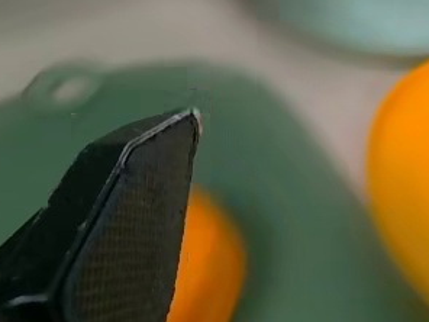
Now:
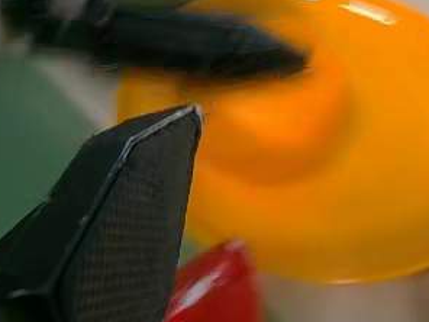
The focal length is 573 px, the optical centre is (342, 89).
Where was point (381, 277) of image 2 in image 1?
out of view
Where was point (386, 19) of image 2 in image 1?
out of view
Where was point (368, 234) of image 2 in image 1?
out of view
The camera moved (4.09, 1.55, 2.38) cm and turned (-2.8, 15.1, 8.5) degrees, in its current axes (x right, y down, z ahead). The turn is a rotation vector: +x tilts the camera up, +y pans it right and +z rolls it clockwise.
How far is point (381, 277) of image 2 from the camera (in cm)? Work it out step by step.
Match in image 1: out of view, so can't triangulate
Depth by eye ~ 22.2 cm
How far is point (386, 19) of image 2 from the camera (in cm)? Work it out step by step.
Match in image 1: out of view, so can't triangulate
Depth by eye ~ 34.2 cm
